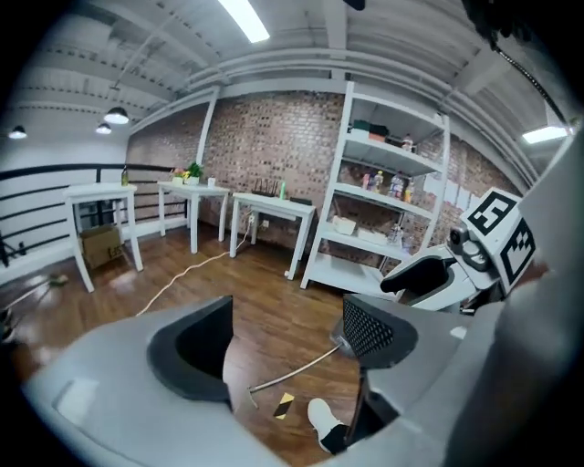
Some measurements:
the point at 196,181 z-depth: 136 cm.
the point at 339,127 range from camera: 140 cm.
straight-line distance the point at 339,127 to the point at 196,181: 183 cm.
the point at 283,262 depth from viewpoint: 168 cm.
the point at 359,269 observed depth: 150 cm.
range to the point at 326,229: 121 cm.
